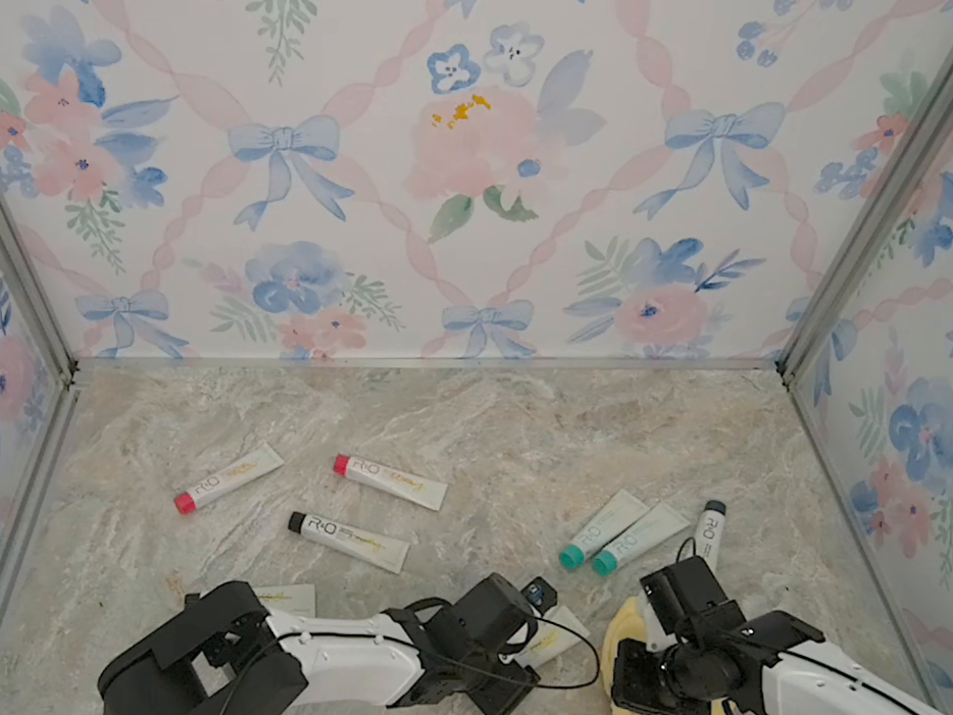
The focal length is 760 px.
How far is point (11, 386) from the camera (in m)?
1.130
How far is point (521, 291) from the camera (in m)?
1.165
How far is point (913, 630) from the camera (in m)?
0.992
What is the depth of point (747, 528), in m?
1.043
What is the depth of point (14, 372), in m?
1.140
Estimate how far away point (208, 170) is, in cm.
100.9
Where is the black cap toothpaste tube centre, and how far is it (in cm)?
(382, 551), 102.0 cm
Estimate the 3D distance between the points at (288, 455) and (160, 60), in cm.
53.1
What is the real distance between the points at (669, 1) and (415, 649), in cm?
75.7
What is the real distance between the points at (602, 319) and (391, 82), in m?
0.505
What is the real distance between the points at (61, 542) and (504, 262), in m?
0.738
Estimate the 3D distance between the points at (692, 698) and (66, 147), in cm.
97.2
